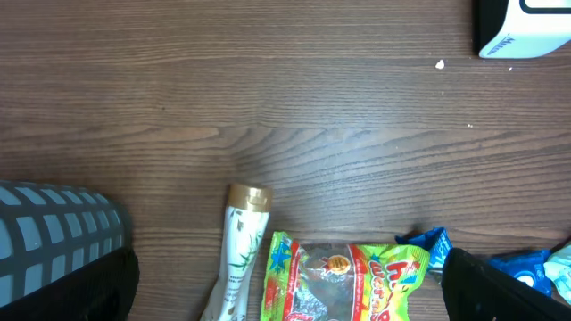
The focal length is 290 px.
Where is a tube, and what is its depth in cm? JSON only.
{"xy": [248, 205], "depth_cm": 30.1}
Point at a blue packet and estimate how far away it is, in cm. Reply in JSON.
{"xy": [522, 267], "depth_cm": 31.9}
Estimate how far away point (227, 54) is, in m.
0.362
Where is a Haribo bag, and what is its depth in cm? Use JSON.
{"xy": [340, 282], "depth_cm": 30.6}
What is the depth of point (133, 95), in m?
0.358
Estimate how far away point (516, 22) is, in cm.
30.7
